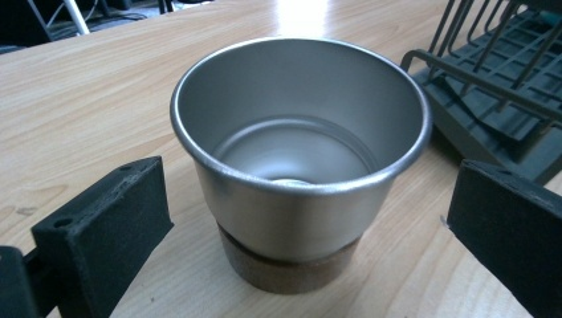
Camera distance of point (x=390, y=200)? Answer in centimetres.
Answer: 16.4 cm from the camera.
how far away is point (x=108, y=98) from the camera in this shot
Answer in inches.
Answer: 8.8 in.
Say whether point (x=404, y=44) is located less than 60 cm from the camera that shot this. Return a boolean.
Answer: true
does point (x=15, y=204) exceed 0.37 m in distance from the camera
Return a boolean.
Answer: false
